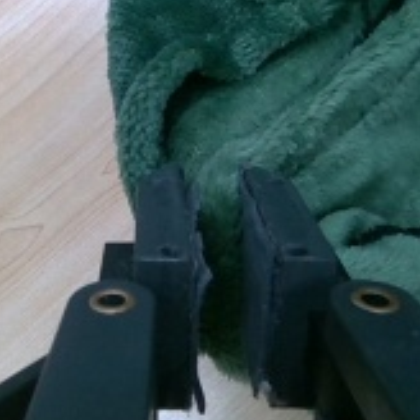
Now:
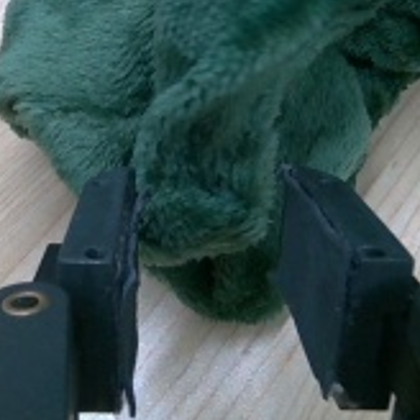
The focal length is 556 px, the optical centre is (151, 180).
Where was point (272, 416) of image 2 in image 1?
out of view
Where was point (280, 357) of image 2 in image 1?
out of view
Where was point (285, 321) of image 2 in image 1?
out of view
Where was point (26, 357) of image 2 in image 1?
on the gripper
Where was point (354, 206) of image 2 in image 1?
on the gripper
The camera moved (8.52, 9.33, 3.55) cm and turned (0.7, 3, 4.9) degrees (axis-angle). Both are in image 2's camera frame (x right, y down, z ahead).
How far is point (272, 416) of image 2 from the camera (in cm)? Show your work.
Same point in image 1: out of view, so can't triangulate
Depth by eye ≈ 13.5 cm
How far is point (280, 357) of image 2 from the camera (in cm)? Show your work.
Same point in image 1: out of view, so can't triangulate
Depth by eye ≈ 14.1 cm
